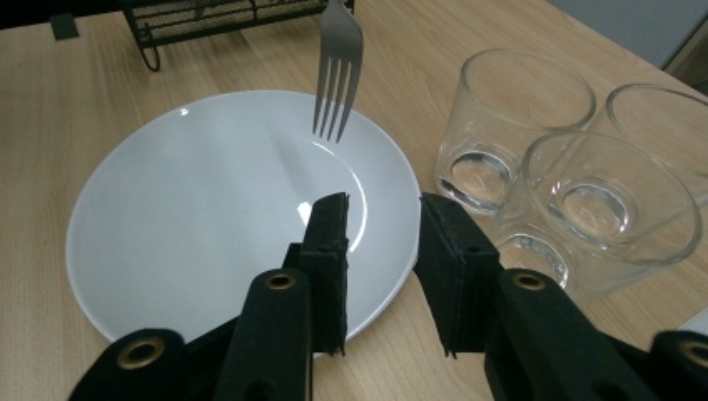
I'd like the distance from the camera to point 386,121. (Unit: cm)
30.0 cm
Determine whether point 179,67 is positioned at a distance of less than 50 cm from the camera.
Yes
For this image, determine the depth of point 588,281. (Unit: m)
0.154 m
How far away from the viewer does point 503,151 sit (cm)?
19.5 cm
